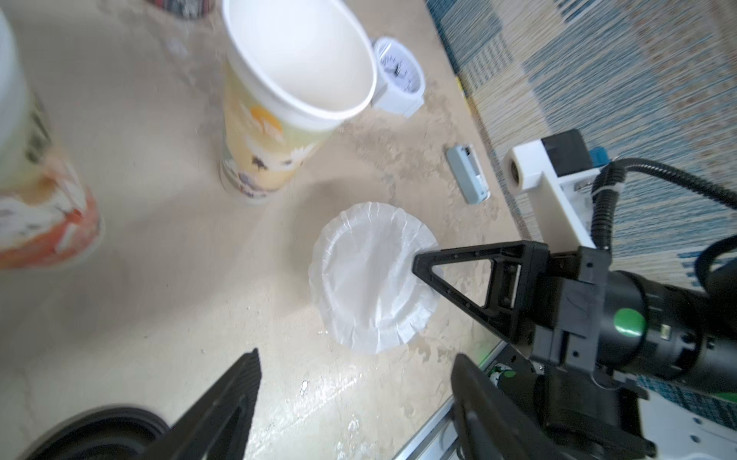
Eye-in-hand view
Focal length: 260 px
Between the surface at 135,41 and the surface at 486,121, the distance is 634 mm.
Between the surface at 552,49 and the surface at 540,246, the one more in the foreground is the surface at 540,246.
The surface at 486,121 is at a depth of 607 mm.
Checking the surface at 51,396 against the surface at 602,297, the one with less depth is the surface at 602,297.
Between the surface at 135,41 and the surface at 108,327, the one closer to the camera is the surface at 108,327.
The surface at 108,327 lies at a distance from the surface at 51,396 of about 44 mm.
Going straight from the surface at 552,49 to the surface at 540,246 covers 513 mm.
